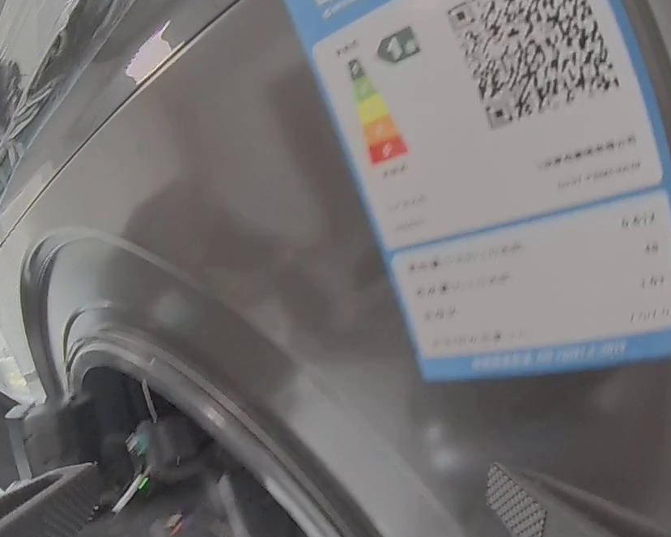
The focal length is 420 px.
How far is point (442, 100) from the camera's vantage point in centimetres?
8.4

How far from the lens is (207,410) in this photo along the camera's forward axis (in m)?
0.19

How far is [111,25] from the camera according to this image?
4.68 inches

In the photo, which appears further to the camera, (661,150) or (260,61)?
(260,61)

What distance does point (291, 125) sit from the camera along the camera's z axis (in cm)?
10.5

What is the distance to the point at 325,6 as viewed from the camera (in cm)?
8.8

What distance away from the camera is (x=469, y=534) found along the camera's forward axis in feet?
0.42

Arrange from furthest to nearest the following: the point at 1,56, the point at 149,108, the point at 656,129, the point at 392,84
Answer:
the point at 1,56
the point at 149,108
the point at 392,84
the point at 656,129

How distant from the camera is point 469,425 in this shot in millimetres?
111

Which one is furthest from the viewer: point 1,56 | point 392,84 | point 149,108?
point 1,56

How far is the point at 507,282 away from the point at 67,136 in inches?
7.26

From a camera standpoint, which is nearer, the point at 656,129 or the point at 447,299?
the point at 656,129

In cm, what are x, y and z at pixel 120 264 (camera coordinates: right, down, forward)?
(-10.2, -0.2, 18.4)

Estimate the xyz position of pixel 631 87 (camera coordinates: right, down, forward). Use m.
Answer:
(0.056, -0.033, 0.066)

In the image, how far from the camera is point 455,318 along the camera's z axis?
3.99 inches

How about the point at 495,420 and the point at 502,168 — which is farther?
the point at 495,420

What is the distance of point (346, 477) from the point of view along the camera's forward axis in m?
0.16

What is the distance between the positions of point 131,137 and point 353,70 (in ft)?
0.30

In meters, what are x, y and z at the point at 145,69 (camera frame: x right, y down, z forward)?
(-0.063, -0.067, 0.123)

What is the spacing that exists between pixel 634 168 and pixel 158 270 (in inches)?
6.45

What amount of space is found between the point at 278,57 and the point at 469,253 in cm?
6.7

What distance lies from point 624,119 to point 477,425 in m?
0.08

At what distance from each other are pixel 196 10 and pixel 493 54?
0.08 meters
